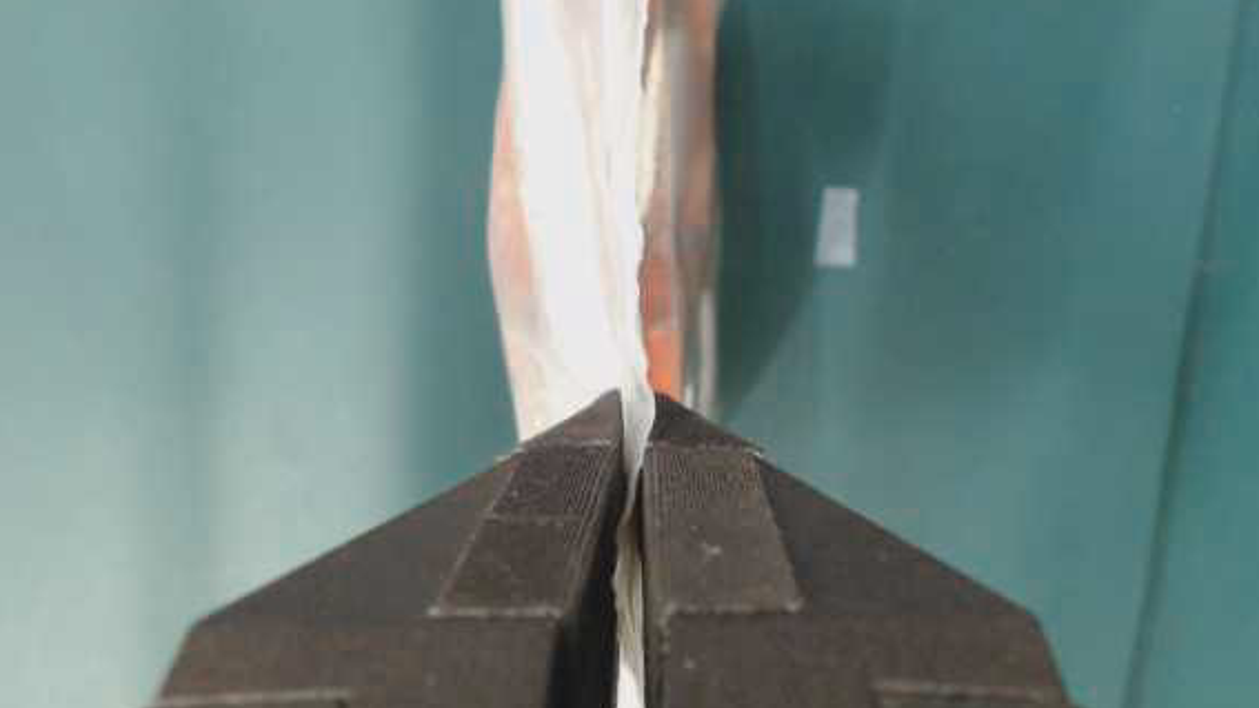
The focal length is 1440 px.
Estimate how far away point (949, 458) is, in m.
0.359
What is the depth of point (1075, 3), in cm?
32.1
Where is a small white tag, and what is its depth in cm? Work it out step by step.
Position in the image: (838, 227)
Edges: (835, 270), (838, 188)
Size in pixels = √((838 - 835)² + (270 - 188)²) = 82 px
True size ≈ 1.9 cm
Distance = focal length × true size / size in pixels = 1440 × 1.9 / 82 = 33.4 cm
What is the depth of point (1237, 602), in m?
0.374
